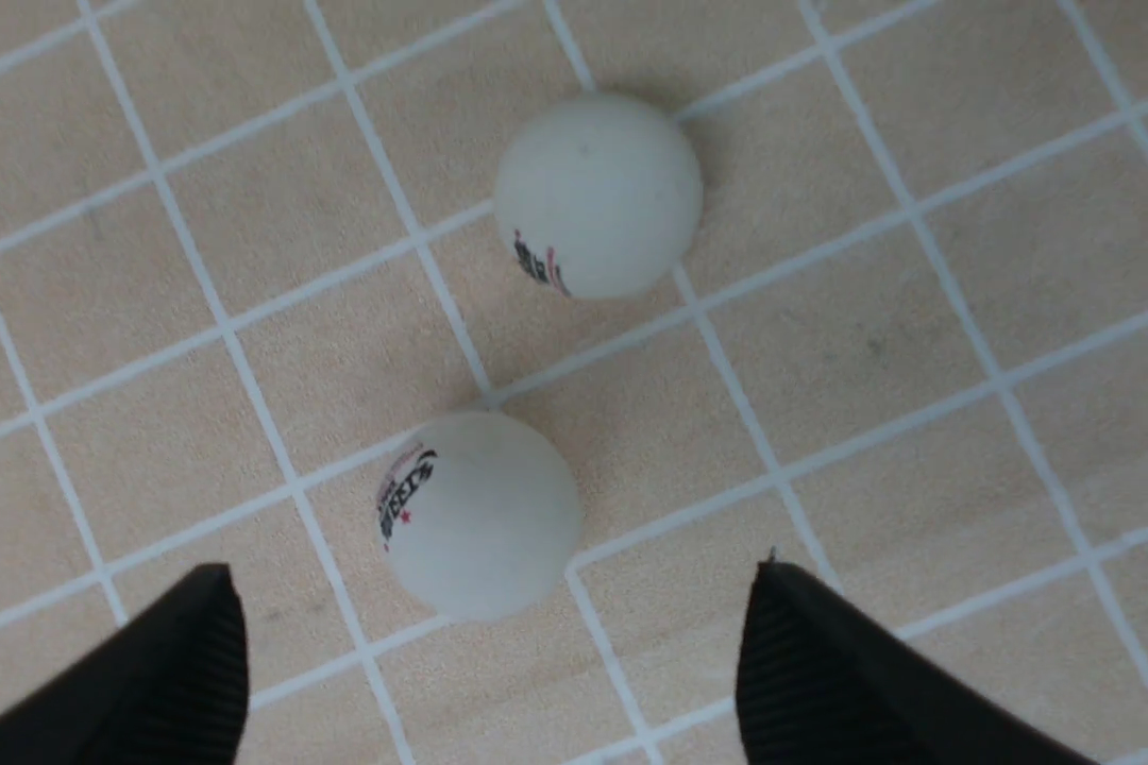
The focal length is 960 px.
> How broad is the ball located at <597, 200>? (Unit: metres) Answer in a sentence.
The width across the ball located at <597, 200> works out to 0.038 meters.
